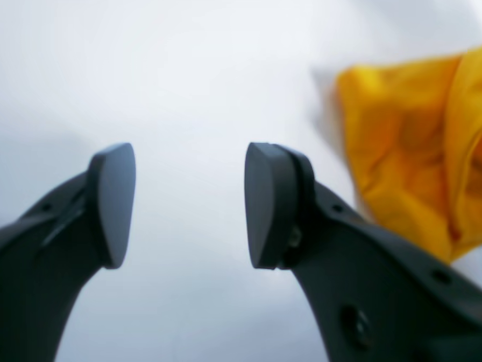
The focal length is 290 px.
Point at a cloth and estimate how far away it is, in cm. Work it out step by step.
Position in the image: (439, 112)
Opposite edges: (432, 59), (465, 253)
Size in the image = √((465 − 432)² + (253 − 59)²) = 197 px
Real size ≈ 15.3 cm
Distance from the camera = focal length × real size ÷ size in the image = 290 × 15.3 ÷ 197 = 22.5 cm
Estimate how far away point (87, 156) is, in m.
0.181
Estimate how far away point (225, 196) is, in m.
0.200
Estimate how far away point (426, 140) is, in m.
0.228
